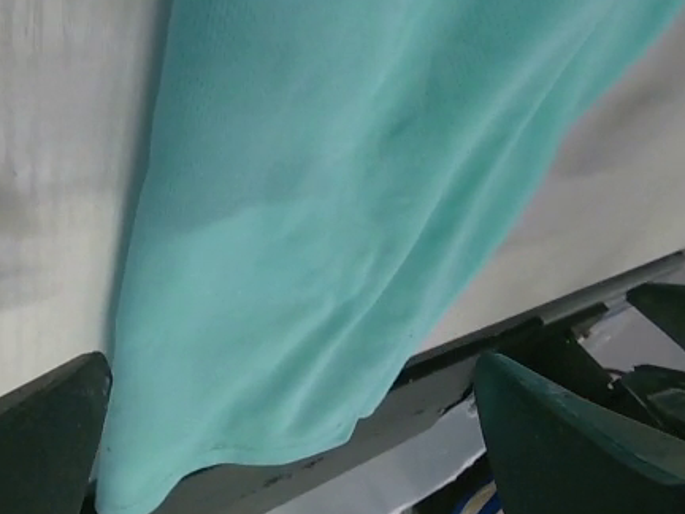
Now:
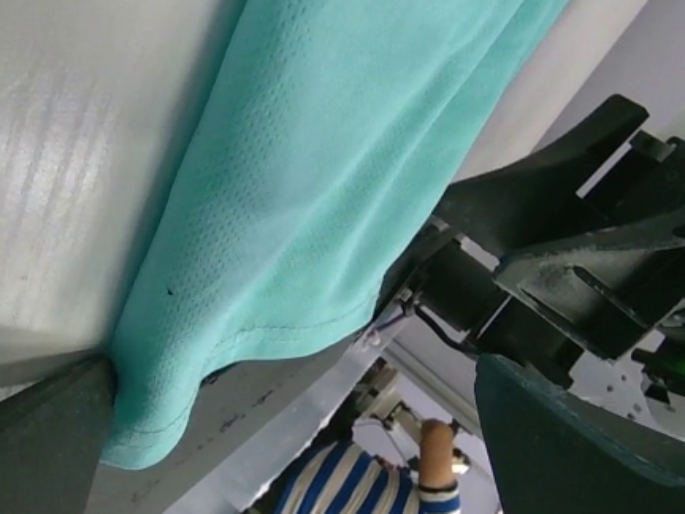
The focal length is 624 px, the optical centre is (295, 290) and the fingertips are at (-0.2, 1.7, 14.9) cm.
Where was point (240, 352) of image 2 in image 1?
[221, 458]
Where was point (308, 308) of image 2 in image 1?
[268, 436]
